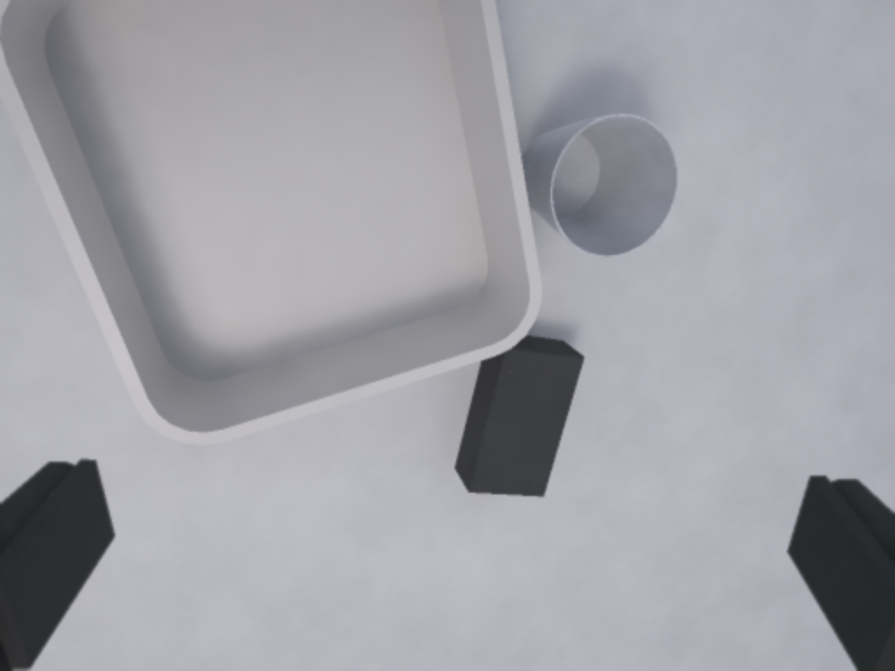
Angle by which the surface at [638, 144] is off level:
82°
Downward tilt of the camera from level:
65°
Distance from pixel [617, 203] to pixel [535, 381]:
4.8 inches
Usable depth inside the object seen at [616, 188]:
2.7 inches
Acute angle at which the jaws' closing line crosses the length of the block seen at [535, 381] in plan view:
78°
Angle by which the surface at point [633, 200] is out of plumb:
9°
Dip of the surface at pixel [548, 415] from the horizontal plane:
0°
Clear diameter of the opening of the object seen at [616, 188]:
2.9 inches
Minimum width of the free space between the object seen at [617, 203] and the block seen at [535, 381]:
2.9 inches
